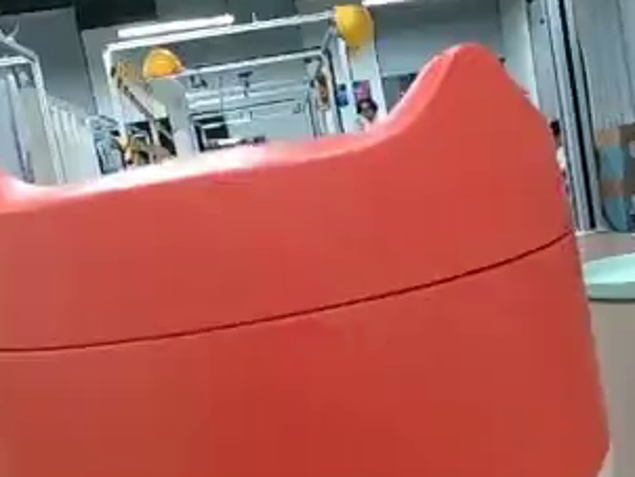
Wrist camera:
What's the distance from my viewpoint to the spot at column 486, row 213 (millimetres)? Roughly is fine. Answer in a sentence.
That's 172 mm.

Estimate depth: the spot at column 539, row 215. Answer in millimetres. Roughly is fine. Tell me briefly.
About 185 mm.

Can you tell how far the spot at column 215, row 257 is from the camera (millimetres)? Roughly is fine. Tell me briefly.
Roughly 159 mm from the viewpoint.

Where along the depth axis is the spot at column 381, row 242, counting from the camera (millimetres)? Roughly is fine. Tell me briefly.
Close to 161 mm.

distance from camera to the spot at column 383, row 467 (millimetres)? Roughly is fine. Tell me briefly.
164 mm from the camera.

